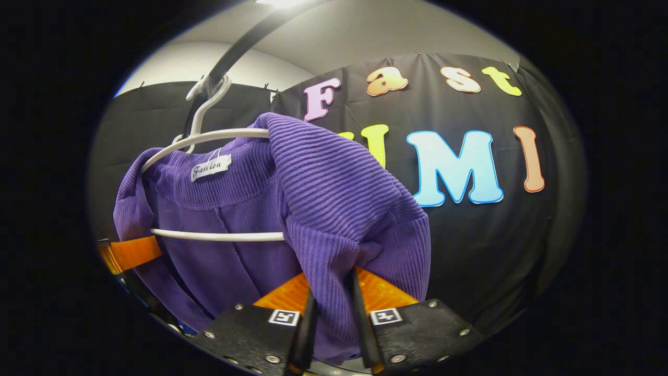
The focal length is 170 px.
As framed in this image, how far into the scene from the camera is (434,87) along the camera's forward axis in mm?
510

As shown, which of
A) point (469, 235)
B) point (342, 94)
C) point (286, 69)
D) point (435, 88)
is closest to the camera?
point (469, 235)

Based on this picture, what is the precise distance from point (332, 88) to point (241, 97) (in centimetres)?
77.8

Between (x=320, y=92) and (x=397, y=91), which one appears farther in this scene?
(x=320, y=92)

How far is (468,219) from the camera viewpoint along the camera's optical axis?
1.375 feet

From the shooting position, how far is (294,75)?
193.8 centimetres

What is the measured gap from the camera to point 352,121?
747 mm

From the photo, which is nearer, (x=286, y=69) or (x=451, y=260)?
(x=451, y=260)

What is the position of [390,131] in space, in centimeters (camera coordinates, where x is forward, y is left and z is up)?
(62.6, -22.8, 28.7)

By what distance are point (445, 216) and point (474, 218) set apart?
0.373ft

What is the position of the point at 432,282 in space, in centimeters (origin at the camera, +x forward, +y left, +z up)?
(44.4, -35.2, -37.3)

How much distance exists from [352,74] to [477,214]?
1.035 metres

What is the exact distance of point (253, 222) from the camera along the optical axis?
13.9cm

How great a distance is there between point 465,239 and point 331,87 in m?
1.119

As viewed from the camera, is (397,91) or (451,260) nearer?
(451,260)

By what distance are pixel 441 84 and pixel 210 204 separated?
0.913 metres

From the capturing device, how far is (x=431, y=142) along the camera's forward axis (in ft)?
1.691

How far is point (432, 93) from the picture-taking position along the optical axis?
520mm

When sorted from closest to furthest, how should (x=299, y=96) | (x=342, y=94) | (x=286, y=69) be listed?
(x=342, y=94) → (x=299, y=96) → (x=286, y=69)

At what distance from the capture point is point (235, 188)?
0.132 metres

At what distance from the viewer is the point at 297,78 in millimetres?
2002

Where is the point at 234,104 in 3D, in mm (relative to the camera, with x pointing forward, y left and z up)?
(969, 811, 795)

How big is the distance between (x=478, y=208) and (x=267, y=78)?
2746 mm
